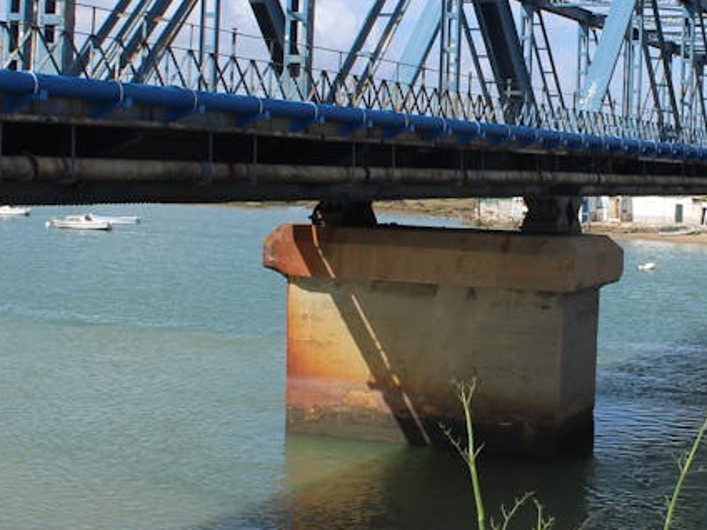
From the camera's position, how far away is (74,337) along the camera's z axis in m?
34.0

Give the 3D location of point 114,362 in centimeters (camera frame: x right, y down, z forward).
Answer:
(-514, 207, 3032)

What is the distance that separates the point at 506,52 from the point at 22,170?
13.4m

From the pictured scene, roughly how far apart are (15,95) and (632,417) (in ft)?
53.5

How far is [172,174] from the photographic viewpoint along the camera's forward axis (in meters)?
15.2

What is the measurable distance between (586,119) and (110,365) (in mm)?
11557

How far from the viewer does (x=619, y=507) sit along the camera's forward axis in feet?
62.1

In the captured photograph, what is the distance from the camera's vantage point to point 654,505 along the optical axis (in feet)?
61.8

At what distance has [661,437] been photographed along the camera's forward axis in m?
23.6

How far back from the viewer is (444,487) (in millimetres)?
20452

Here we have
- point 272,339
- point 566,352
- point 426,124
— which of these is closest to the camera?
point 426,124

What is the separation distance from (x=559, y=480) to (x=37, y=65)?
10572mm

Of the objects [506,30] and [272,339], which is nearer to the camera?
[506,30]

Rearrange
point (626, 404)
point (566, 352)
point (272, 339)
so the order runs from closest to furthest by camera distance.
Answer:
point (566, 352)
point (626, 404)
point (272, 339)

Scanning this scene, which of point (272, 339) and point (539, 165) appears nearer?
point (539, 165)

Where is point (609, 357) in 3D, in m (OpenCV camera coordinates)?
(6.49, 2.36, 33.32)

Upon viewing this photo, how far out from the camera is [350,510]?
19.0m

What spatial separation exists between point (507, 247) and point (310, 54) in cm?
594

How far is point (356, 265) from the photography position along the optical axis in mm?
23319

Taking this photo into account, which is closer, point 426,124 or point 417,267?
point 426,124

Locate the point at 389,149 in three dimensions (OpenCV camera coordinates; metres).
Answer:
(0.54, -1.73, 19.71)

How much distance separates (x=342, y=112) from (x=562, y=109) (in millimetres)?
11131

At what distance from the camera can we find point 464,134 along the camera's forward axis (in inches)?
773
